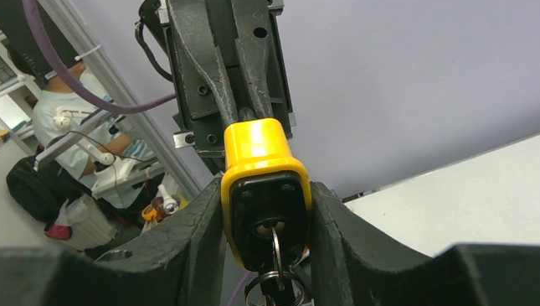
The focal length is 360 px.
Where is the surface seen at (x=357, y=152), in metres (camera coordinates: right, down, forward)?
(0.198, -0.002, 0.824)

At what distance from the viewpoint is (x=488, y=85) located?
0.734 metres

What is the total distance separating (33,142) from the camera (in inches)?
98.49

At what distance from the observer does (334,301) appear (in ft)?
0.282

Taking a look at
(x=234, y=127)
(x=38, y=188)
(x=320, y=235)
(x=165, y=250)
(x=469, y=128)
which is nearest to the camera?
(x=165, y=250)

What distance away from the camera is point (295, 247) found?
0.131 meters

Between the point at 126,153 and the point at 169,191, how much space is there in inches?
18.49

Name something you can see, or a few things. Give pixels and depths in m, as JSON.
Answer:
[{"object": "pale shirt", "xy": [45, 109], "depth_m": 1.379}]

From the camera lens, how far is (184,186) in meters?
0.826

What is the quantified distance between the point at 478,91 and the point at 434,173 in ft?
0.636

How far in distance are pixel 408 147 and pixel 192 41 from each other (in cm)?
71.9

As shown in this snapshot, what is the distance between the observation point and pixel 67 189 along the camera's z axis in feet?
7.839

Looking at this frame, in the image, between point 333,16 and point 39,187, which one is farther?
point 39,187

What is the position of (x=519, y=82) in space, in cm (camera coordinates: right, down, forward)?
(51.4, -14.5, 73.0)

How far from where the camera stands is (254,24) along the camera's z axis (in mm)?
200

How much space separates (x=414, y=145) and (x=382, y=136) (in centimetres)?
8.3

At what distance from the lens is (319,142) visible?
81.1 cm

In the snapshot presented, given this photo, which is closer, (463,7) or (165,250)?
(165,250)
